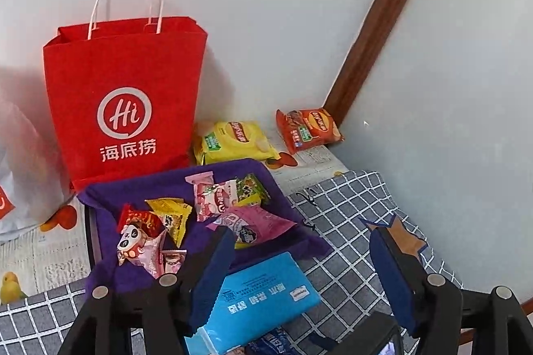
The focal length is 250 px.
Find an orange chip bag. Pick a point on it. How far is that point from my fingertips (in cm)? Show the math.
Where the fingertips would meet: pixel (300, 231), depth ≈ 13.1 cm
Orange chip bag: pixel (310, 129), depth ≈ 64.9 cm
Forward = object depth − fingertip depth = 64.9 − 13.1 = 51.8 cm
Right of the fingertips ≈ 2.6 cm
Down from the fingertips ≈ -12.9 cm
Straight-line distance = √(forward² + right² + down²) = √(51.8² + 2.6² + (-12.9)²) = 53.4 cm
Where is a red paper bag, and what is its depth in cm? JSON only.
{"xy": [123, 103], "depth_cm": 27.0}
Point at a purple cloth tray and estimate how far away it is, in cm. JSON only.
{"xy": [103, 201], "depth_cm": 30.5}
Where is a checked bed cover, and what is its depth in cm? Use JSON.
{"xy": [347, 201], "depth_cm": 54.3}
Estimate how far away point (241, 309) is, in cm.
24.9
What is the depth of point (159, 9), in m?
0.289
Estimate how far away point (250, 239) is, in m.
0.346
